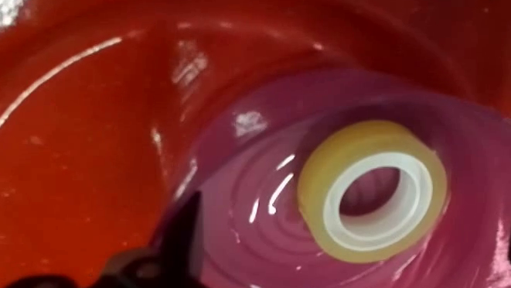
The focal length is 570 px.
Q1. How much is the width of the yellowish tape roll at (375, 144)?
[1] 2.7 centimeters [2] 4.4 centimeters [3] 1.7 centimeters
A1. 2

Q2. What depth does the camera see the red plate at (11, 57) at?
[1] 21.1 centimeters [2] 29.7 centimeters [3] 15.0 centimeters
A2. 3

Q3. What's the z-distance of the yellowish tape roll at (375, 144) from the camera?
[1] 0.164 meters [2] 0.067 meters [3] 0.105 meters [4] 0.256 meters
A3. 1

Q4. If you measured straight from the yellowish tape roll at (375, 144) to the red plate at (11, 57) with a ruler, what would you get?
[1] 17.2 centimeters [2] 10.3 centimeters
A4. 2

